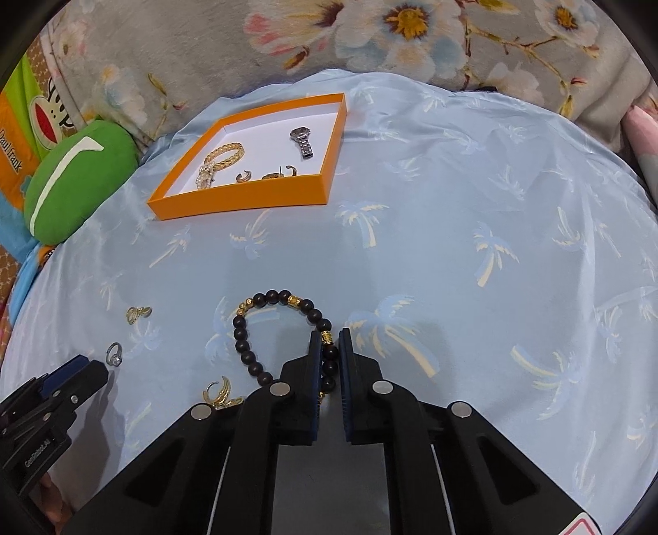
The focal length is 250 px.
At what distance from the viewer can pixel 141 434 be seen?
10.1 cm

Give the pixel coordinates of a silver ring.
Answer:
(114, 354)

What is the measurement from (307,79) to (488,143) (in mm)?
282

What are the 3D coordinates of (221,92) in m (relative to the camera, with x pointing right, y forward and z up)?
(-0.212, 0.363, 0.355)

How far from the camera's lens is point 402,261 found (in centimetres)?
15.8

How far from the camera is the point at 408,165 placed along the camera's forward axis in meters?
0.226

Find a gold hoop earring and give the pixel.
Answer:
[137, 313]

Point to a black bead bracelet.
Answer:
(255, 324)

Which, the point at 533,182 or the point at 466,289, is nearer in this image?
the point at 466,289

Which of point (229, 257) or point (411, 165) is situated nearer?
point (229, 257)

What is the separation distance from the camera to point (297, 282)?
0.160 meters

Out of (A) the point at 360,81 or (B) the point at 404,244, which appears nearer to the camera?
(B) the point at 404,244

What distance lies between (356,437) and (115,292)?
251 millimetres

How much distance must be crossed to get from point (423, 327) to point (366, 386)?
0.063 meters

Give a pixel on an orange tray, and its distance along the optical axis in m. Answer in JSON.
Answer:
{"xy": [238, 202], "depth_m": 0.215}

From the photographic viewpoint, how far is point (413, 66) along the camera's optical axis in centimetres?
30.1

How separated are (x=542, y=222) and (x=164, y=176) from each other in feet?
1.601

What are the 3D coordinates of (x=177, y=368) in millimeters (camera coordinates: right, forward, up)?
(-95, 130, -57)

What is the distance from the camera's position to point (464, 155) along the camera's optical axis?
0.731ft

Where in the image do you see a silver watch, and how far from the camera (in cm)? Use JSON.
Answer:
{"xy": [302, 142], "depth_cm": 26.1}

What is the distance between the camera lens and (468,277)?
0.467ft

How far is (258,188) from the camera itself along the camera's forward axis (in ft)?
0.657

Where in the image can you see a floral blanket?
[329, 37]
